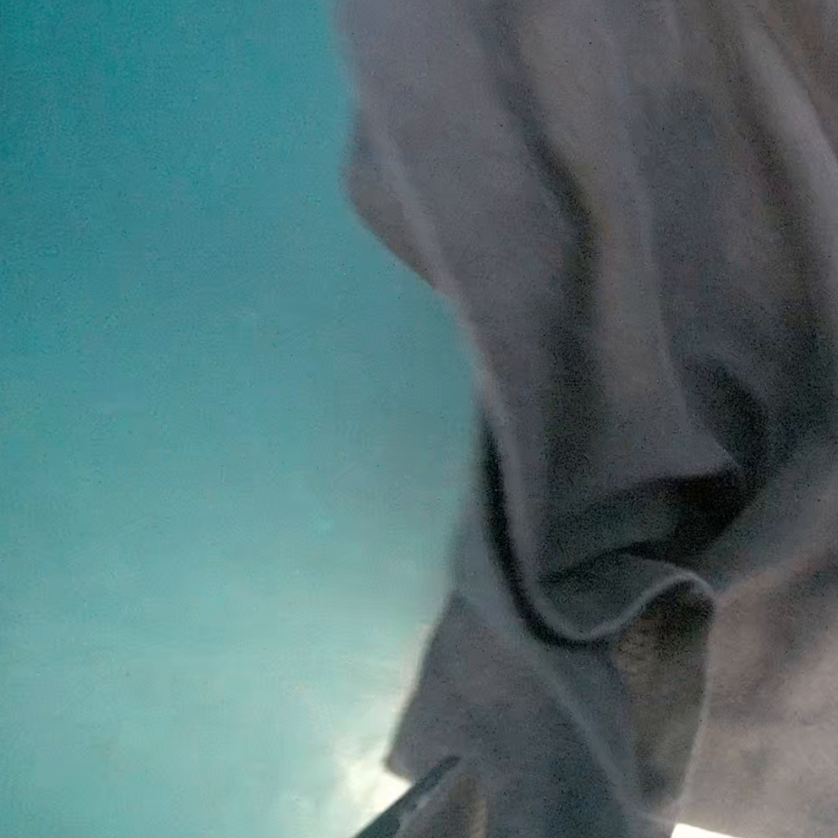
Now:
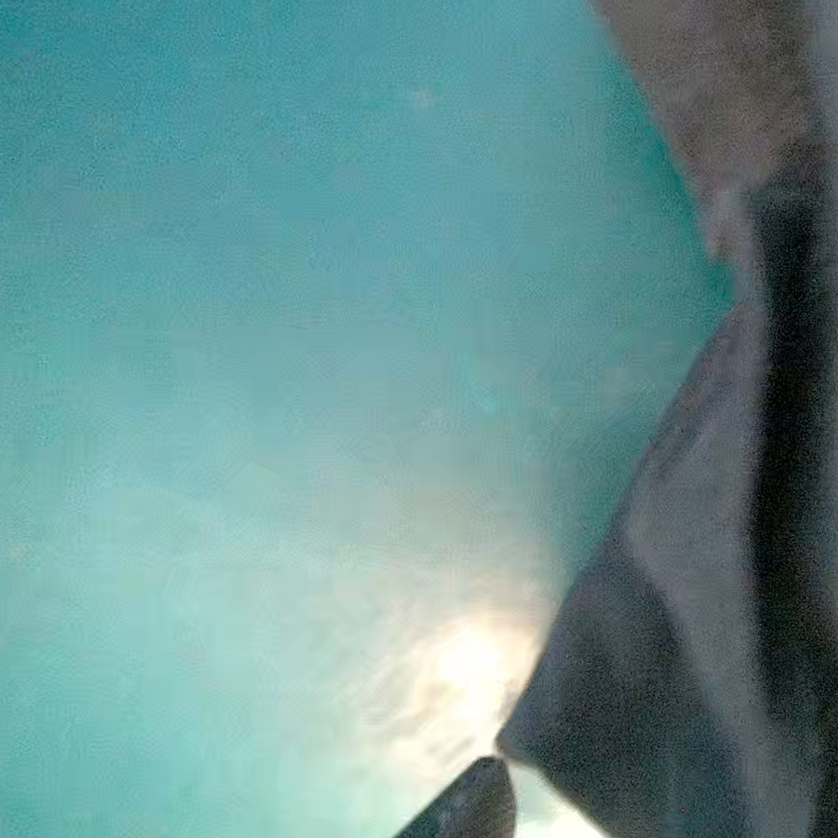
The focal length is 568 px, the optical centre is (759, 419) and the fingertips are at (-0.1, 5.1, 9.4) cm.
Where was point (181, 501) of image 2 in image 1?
[85, 632]
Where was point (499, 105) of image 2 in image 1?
[313, 310]
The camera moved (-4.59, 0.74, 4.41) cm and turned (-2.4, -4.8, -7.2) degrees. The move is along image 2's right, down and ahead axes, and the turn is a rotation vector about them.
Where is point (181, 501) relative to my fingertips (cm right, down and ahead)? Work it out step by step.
In image 1: (85, 632)
Lens distortion: small, but non-square pixels can throw off triangulation
Depth ≈ 9.9 cm
Right of the camera = (x − centre x) × depth ÷ focal length = (181 − 759) × 9.9 ÷ 568 = -10.1 cm
Down from the camera = (y − centre y) × depth ÷ focal length = (501 − 419) × 9.9 ÷ 568 = 1.4 cm
From the fingertips = (right, down, depth) − fingertips = (-10.1, 1.4, 9.9) − (-0.1, 5.1, 9.4) = (-10.0, -3.7, 0.5) cm
Between the fingers? no
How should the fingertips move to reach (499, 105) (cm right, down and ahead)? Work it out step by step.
In image 1: (313, 310)
Lens distortion: small, but non-square pixels can throw off triangulation
Depth ≈ 9.8 cm
Right of the camera ≈ -4.5 cm
Down from the camera ≈ -5.1 cm
From the fingertips = (right, down, depth) − fingertips = (-4.5, -5.1, 9.8) − (-0.1, 5.1, 9.4) = (-4.4, -10.2, 0.4) cm
Between the fingers? no
